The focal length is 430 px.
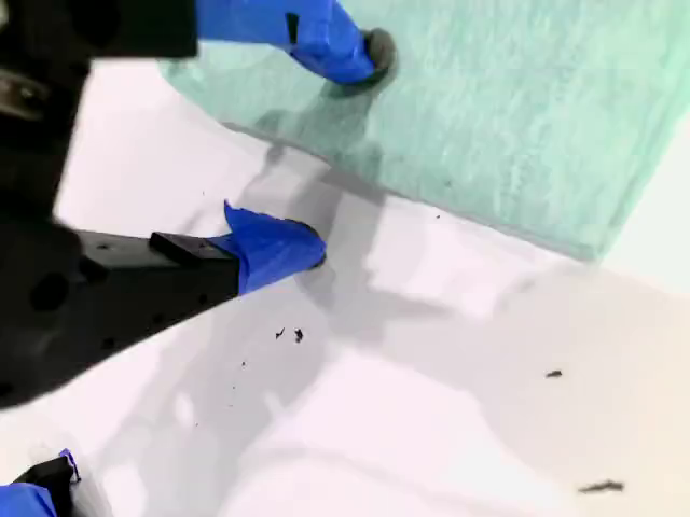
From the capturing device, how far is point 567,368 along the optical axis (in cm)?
9.5

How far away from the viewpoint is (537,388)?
0.323 feet

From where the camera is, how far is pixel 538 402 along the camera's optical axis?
9.8cm

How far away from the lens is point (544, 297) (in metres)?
0.10

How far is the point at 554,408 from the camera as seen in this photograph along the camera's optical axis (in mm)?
96

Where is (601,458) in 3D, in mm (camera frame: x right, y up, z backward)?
(54, -42, -90)

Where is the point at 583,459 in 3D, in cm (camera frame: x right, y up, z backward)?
(5.1, -4.3, -9.2)

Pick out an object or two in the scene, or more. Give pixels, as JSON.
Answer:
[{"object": "cloth", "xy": [518, 108]}]

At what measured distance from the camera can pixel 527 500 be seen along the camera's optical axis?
97mm

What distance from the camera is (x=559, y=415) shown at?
9.5cm

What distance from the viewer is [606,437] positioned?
90 millimetres
